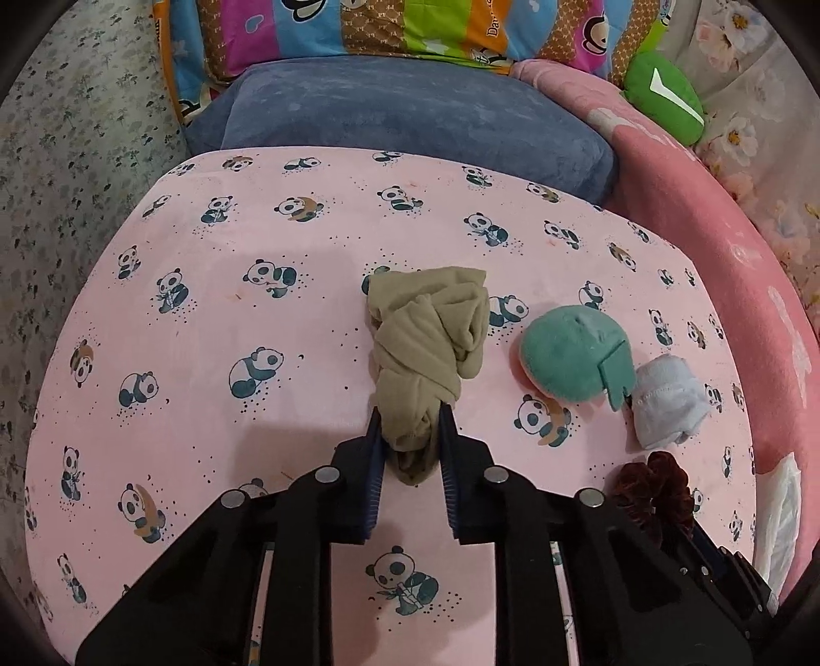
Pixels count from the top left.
### With the gripper opened to 7 centimetres, will the tan knotted stocking at (x=430, y=349) fit between the fingers? Write 1 for yes and 0 for no.
1

### the depth at the tan knotted stocking at (x=430, y=349)? Say it as you would aloud.
Thirteen centimetres.

